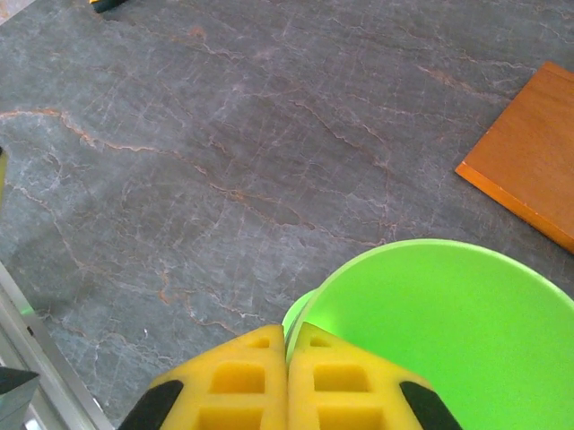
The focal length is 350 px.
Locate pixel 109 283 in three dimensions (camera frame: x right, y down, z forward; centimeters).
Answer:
(-14.8, 5.9, 28.5)

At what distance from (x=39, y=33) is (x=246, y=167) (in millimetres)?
278

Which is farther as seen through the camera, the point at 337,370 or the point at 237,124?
the point at 237,124

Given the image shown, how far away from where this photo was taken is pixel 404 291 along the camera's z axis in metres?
0.118

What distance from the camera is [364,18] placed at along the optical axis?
0.337 meters

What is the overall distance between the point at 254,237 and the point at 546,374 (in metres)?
0.214

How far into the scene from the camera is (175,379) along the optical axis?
2.56 inches

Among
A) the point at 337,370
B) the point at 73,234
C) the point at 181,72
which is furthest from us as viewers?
the point at 181,72

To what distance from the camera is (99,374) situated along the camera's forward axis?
266 mm

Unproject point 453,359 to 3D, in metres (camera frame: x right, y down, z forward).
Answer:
(0.058, 0.053, 0.124)

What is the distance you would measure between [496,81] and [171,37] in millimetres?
311

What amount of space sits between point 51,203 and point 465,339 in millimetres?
337

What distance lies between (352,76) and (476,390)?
274mm

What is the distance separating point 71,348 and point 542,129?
0.407 metres

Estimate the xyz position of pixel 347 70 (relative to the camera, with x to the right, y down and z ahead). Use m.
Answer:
(0.053, -0.131, 0.323)

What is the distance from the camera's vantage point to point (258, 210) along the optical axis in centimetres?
29.2

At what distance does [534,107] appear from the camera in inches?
10.85

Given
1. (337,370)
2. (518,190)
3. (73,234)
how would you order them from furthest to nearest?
(73,234) > (518,190) > (337,370)

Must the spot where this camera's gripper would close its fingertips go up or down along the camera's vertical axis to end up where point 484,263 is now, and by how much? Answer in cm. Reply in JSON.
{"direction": "up", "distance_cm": 2.0}

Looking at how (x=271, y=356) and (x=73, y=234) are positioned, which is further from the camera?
(x=73, y=234)

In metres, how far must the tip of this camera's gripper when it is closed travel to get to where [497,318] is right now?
0.065

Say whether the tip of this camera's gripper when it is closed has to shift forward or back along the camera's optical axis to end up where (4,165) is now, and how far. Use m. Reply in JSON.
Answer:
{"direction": "forward", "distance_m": 0.069}

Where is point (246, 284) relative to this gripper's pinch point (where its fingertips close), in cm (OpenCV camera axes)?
(-3.5, 2.2, 18.2)

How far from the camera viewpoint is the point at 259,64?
332 mm

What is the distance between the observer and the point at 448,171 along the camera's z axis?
287 mm

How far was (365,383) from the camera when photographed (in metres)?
0.069
